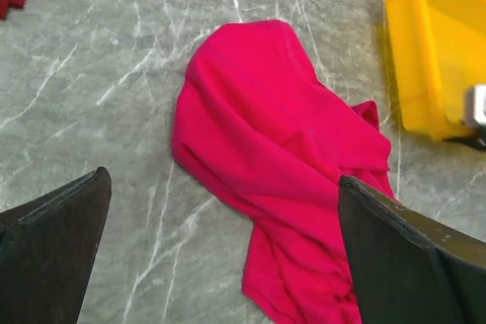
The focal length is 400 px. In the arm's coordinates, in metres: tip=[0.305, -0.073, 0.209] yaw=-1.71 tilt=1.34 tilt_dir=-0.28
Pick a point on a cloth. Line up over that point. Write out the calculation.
Cloth: pixel (270, 140)
Where the gripper would land: (102, 247)
Offset right in the picture ≈ 0.117 m
Offset up in the picture ≈ 0.094 m
Picture right, in the arm's axes = (cos(yaw), sin(yaw)) = (cos(-1.71), sin(-1.71)) = (-0.139, -0.990)
Picture up, in the arm's axes = (-sin(yaw), cos(yaw)) = (0.990, -0.139)
Move = offset right × picture right + offset up × picture up = 0.117 × (-0.139, -0.990) + 0.094 × (0.990, -0.139) = (0.077, -0.129) m
New position = tip + move = (0.305, -0.073) + (0.077, -0.129) = (0.382, -0.202) m
Length of the move = √(0.077² + (-0.129)²) = 0.150 m
Lined up before the move (within 0.02 m)? 0.150 ≥ 0.02, so no
